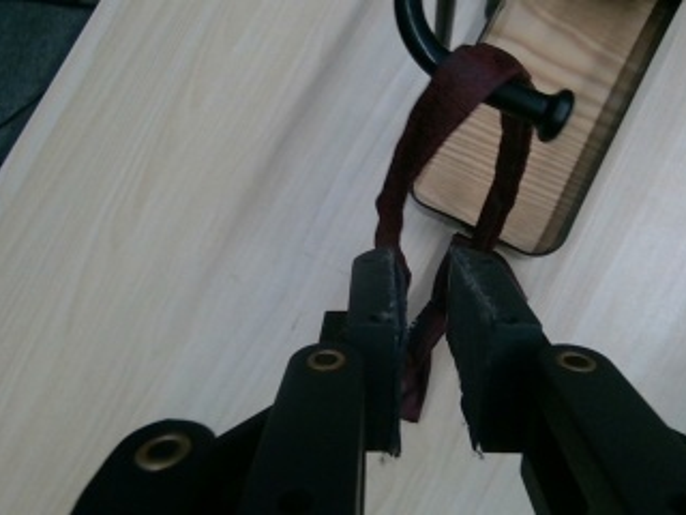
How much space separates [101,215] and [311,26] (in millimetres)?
201

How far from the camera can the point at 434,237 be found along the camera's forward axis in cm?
29.7

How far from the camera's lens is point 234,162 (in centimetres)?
33.1

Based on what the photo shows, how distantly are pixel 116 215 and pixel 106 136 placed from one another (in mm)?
61

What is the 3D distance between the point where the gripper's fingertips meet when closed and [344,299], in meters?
0.19

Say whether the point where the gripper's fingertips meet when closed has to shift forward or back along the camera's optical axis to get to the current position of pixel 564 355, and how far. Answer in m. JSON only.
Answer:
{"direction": "back", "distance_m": 0.042}

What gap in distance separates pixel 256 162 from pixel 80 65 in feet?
0.53

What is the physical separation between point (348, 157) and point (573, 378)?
0.873ft

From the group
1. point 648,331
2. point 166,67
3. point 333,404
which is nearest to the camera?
point 333,404

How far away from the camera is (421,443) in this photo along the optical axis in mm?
286

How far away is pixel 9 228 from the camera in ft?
1.19

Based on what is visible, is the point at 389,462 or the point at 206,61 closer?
the point at 389,462

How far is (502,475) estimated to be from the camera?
0.28 meters

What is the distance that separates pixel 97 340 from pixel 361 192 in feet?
0.69

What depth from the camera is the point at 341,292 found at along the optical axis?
0.31 meters

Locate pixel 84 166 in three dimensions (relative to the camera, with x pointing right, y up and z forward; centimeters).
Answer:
(-18.7, 6.6, 35.4)

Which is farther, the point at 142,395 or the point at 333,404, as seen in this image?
the point at 142,395

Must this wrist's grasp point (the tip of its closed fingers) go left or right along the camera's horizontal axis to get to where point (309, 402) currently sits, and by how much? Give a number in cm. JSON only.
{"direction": "left", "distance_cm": 2.4}

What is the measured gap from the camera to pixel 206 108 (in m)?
0.34

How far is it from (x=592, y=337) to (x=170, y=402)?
0.28 m

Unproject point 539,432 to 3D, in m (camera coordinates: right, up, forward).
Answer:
(0.031, -0.028, 0.071)

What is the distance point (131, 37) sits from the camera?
358 mm

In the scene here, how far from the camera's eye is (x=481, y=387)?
79 mm

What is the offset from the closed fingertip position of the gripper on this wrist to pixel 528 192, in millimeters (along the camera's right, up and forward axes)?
(96, 48, 168)

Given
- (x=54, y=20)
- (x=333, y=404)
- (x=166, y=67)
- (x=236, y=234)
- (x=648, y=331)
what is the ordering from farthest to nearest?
1. (x=54, y=20)
2. (x=166, y=67)
3. (x=236, y=234)
4. (x=648, y=331)
5. (x=333, y=404)

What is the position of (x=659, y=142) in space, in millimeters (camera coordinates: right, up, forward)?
(199, 72, 276)

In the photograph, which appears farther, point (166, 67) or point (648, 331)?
point (166, 67)
